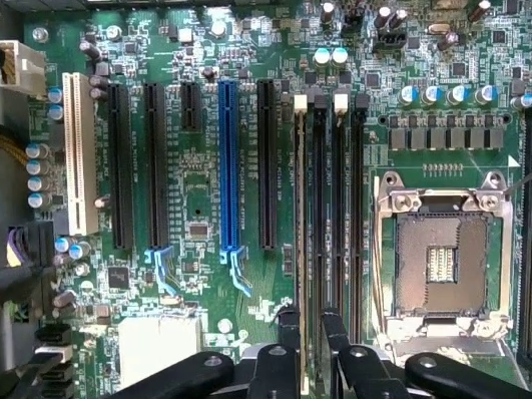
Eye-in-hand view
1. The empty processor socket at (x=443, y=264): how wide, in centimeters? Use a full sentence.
In reality, the empty processor socket at (x=443, y=264) is 4.8 centimeters wide.
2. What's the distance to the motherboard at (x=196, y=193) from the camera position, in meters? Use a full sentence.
The motherboard at (x=196, y=193) lies at roughly 0.221 meters from the camera.
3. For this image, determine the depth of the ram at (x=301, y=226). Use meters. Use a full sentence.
The range from the camera to the ram at (x=301, y=226) is 0.218 meters.
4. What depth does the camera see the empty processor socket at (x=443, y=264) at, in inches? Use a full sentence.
Along the camera's viewing axis, the empty processor socket at (x=443, y=264) is 8.5 inches out.
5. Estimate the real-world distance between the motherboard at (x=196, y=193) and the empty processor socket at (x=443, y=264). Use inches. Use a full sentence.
The actual distance between the motherboard at (x=196, y=193) and the empty processor socket at (x=443, y=264) is close to 5.6 inches.
